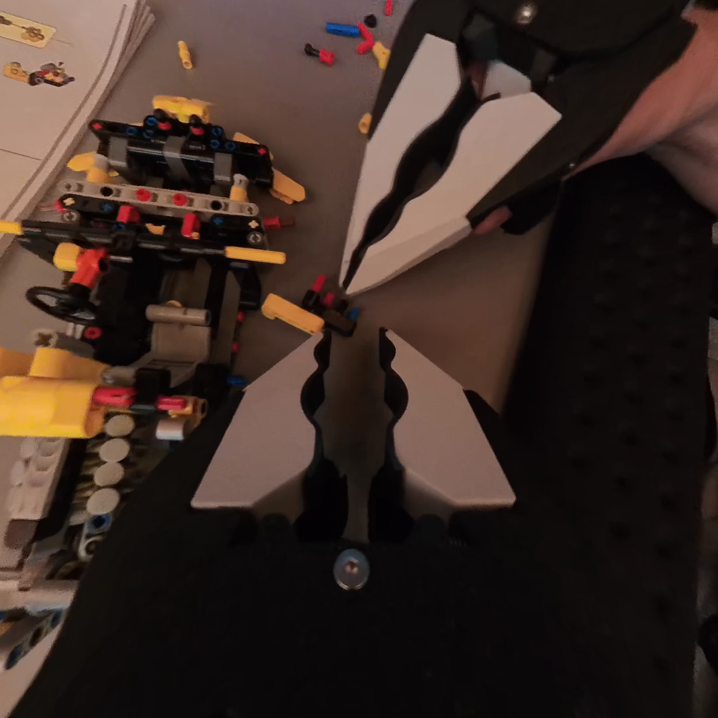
| camera-to-point at (685, 536) distance | 139 mm |
| distance from the point at (38, 109) to the point at (311, 89) | 159 mm |
| viewer distance to the point at (716, 471) | 199 mm |
| point-to-point distance the point at (130, 195)–the point at (67, 278) | 48 mm |
| distance from camera to the point at (130, 195) | 140 mm |
| estimated depth of the point at (311, 89) | 205 mm |
| viewer distance to the point at (232, 93) | 195 mm |
| distance from camera to the point at (38, 109) | 171 mm |
